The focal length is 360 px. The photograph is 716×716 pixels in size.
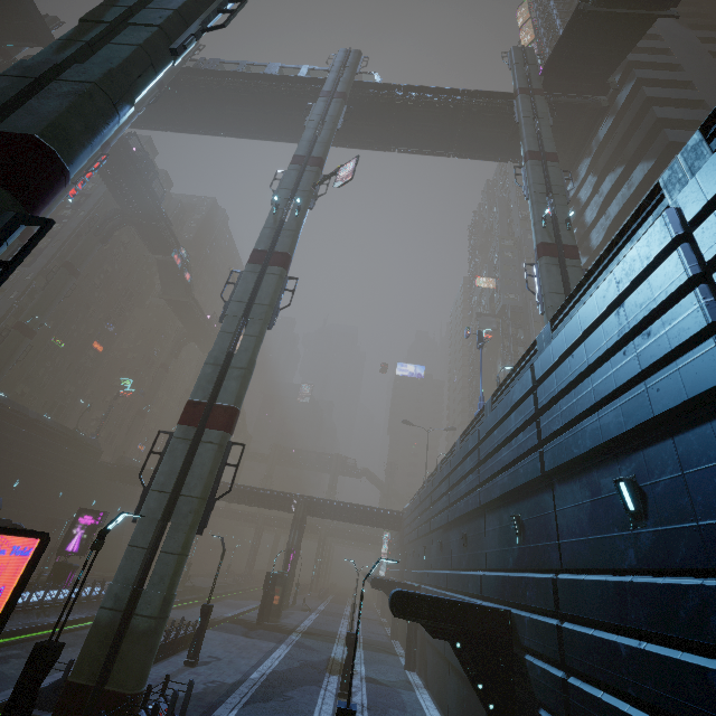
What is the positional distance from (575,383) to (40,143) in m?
11.7

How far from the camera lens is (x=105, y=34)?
25.8ft

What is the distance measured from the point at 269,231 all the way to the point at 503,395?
15077 millimetres

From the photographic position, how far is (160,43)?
7789 millimetres

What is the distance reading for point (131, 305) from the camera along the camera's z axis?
63.8 meters

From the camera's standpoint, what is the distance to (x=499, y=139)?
1305 inches

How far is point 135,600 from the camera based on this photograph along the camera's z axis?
1140 centimetres

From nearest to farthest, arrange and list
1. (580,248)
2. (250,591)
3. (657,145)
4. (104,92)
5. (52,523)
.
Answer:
(104,92) < (657,145) < (580,248) < (52,523) < (250,591)

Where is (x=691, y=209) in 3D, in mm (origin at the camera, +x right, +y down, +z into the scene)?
(5630, -2499, 6035)

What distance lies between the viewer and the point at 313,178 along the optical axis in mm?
22656

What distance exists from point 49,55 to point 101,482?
53.0 m

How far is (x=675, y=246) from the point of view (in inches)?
253

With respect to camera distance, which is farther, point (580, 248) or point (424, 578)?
point (580, 248)

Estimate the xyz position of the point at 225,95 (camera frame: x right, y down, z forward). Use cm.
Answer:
(-1245, -2464, 3362)

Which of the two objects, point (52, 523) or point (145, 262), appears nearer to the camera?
point (52, 523)

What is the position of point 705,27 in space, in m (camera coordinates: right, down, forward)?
(32.32, -30.76, 33.31)

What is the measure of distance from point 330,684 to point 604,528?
1849 centimetres

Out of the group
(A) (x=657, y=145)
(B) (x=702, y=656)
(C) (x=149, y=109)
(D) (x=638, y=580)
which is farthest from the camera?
(C) (x=149, y=109)

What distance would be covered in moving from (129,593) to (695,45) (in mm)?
53754

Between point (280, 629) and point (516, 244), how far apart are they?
6069 centimetres

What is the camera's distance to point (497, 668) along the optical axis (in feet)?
33.0

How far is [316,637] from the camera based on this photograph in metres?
29.3

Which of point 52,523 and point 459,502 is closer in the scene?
point 459,502
